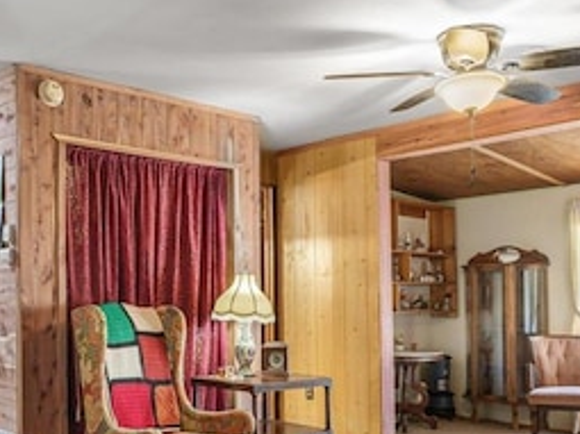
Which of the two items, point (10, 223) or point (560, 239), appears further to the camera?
point (560, 239)

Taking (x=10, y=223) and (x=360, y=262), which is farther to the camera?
(x=360, y=262)

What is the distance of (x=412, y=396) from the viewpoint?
6.51m

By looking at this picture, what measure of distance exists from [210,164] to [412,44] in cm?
159

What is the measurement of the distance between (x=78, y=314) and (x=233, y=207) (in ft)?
5.14

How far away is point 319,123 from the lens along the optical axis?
16.9ft

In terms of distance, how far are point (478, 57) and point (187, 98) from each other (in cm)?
185

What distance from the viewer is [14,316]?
11.4ft

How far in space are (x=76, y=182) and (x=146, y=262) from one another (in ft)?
2.21

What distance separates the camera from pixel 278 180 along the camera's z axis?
19.7ft

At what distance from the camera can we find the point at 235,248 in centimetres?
471

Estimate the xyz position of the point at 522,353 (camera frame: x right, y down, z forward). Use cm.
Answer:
(216, 133, 656)

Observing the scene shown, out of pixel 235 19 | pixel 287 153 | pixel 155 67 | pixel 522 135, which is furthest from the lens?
pixel 287 153

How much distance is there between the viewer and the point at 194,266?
4426 mm

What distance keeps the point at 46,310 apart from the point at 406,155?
2.91 metres

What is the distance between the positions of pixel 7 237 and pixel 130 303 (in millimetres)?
844

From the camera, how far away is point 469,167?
638 centimetres

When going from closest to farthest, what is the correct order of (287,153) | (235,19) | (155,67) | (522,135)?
1. (235,19)
2. (155,67)
3. (522,135)
4. (287,153)

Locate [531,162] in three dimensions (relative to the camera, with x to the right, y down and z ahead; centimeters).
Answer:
(203, -43, 615)

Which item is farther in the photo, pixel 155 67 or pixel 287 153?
pixel 287 153

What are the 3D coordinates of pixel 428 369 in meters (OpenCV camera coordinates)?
(1.39, 1.59, 6.97)

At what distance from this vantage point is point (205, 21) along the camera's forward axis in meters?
3.24

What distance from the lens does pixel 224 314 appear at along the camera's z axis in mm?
3983
